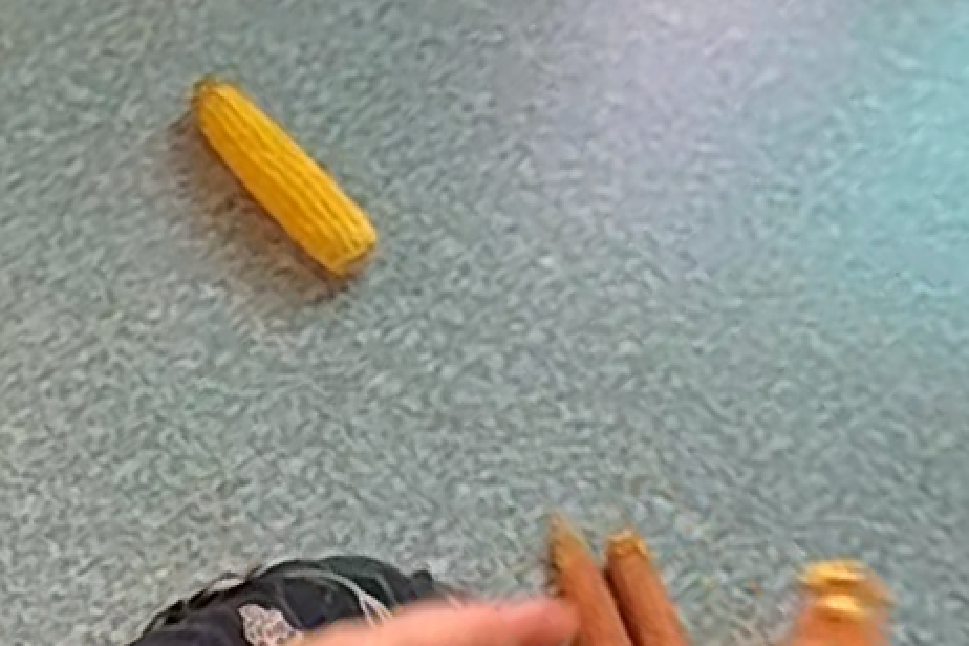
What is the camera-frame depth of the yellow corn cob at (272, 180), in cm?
100.0
